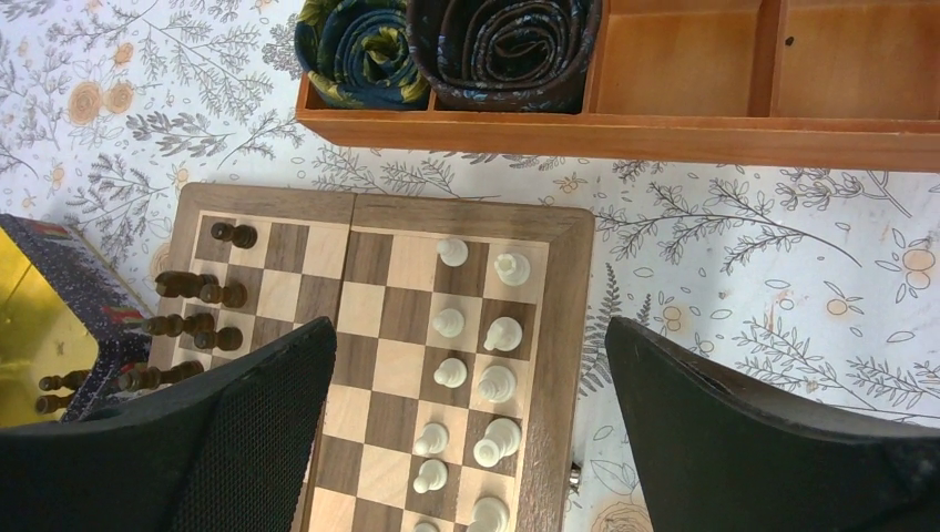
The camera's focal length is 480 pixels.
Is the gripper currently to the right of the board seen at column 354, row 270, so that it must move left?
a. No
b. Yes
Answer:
b
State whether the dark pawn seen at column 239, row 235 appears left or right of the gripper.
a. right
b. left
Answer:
b
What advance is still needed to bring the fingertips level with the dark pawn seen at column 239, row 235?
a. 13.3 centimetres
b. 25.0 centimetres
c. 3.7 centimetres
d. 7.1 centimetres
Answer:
a
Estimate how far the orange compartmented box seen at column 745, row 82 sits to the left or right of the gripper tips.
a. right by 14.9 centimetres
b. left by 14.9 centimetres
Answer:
a
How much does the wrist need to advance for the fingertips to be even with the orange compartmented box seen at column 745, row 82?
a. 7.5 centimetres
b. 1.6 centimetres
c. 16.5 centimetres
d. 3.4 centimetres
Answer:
c
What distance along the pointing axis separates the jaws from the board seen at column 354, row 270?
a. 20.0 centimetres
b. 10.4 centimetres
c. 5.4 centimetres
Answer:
b
